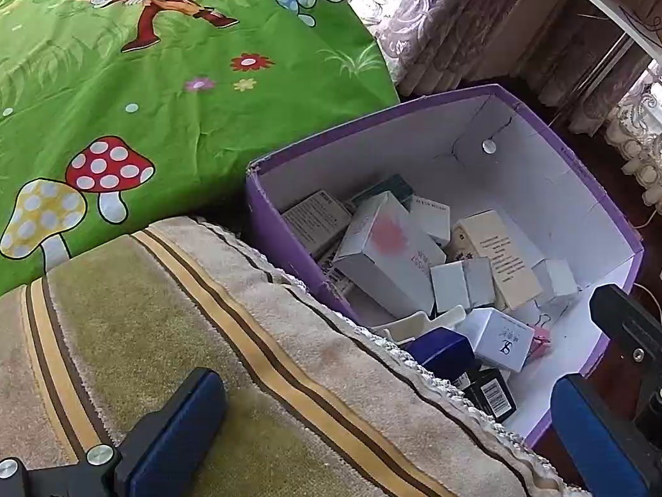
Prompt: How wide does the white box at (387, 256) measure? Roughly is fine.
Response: 9 cm.

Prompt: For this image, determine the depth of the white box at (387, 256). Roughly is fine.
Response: 30 cm.

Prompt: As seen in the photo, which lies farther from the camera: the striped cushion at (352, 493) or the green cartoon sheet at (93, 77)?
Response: The green cartoon sheet.

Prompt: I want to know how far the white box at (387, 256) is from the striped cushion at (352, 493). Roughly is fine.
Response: 22 cm.

